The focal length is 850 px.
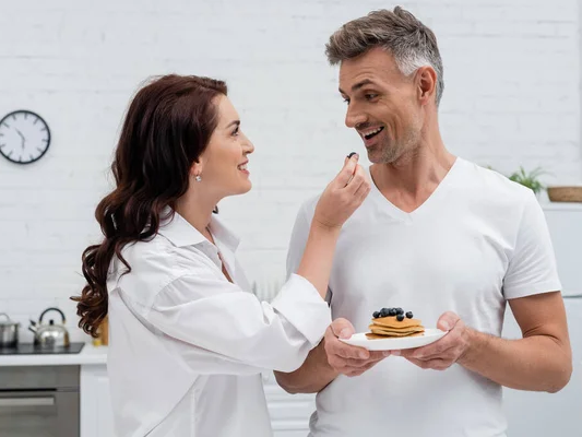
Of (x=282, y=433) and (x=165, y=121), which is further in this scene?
(x=282, y=433)

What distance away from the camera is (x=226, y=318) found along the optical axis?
5.63 ft

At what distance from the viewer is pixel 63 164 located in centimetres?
486

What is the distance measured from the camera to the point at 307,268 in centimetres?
184

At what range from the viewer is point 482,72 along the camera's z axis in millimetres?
5168

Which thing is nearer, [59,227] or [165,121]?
[165,121]

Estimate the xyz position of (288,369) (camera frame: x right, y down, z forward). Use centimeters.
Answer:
(0, 32, 181)

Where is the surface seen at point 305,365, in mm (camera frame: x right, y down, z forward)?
(32, 332, 1922)

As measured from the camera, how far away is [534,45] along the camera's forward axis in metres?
5.20

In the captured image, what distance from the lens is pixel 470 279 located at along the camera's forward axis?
1812 mm

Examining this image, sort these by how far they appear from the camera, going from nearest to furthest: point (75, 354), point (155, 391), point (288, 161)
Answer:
point (155, 391) → point (75, 354) → point (288, 161)

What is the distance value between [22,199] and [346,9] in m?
2.19

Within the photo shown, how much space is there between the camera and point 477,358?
5.57ft

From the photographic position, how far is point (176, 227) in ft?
6.07

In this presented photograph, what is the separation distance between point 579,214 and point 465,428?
3.10m

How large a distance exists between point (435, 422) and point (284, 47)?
3.56m

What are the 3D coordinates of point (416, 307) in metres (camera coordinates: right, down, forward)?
(0.27, 0.19, 1.83)

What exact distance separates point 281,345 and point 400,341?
0.97ft

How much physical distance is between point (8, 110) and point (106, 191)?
72 cm

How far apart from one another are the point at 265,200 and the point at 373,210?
3.06 metres

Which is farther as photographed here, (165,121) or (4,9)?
(4,9)

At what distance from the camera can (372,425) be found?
180 centimetres

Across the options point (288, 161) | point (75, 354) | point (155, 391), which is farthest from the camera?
point (288, 161)
